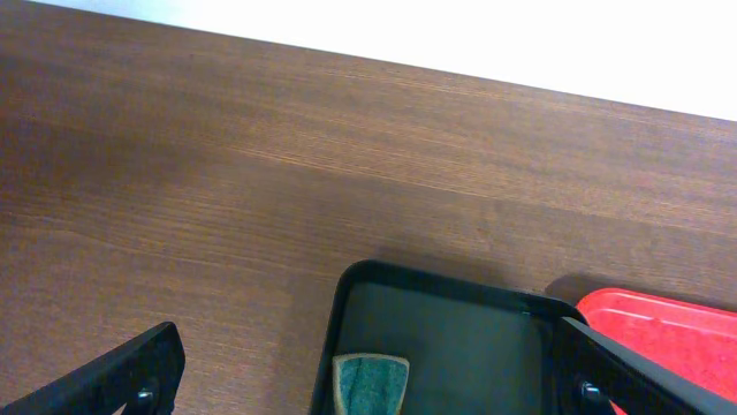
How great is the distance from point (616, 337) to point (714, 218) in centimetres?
17.7

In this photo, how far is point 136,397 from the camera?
0.08 m

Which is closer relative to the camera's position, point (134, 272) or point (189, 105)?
point (134, 272)

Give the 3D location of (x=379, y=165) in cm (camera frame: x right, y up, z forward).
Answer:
(0.9, 4.1, 36.2)

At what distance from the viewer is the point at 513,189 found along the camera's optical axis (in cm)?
36.3

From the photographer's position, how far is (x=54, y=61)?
38.5 centimetres

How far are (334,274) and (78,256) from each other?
8.33 inches

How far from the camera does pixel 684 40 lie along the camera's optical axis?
13.67 inches

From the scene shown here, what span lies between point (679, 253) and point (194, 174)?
0.46m

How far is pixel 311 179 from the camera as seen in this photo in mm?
350

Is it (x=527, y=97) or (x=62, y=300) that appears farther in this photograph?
(x=527, y=97)

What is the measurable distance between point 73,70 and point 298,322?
35.1 centimetres

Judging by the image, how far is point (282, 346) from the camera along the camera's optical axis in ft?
0.95

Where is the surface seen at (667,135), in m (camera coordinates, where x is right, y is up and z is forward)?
(0.326, 0.080, 0.405)

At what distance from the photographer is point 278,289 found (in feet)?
1.01

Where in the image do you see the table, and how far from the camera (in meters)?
[232,173], 0.347 meters

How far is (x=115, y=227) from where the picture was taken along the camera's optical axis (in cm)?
31.8

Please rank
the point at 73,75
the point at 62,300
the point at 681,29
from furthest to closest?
the point at 73,75, the point at 681,29, the point at 62,300
